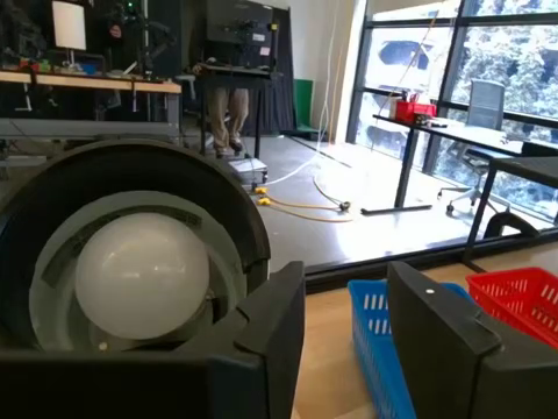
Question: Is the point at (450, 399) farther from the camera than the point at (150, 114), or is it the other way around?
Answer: The point at (150, 114).

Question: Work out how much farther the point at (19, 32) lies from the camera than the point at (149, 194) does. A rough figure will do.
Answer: 2.5 metres.

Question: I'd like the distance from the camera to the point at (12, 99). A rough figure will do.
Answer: 2.5 metres.

